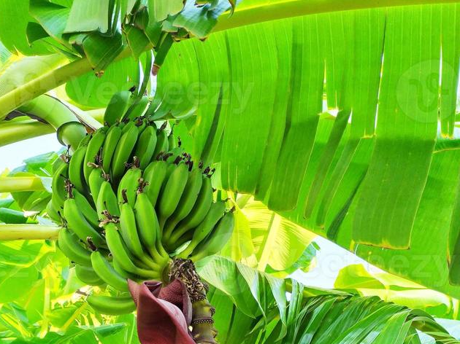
Compute the depth of the green banana at x=149, y=227 in camera coordinates. Measure in m.
1.29
How far is the bunch of green banana at x=133, y=202 located from the green banana at x=149, y=227 (m)?
0.05
Would you say the bunch of green banana at x=133, y=202 or point x=288, y=176 is farther from the camera?
point x=288, y=176
I want to know how far point x=396, y=148 is from the camera. Measure in m.
1.52
